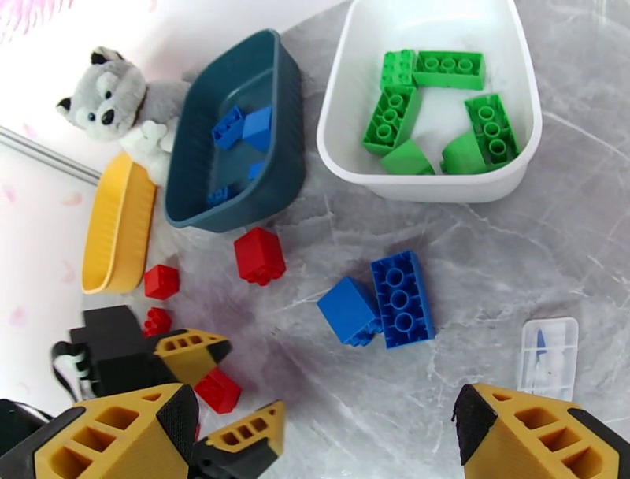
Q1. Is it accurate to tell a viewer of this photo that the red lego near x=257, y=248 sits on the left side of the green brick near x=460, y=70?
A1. yes

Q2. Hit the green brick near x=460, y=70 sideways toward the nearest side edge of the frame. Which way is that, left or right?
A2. right

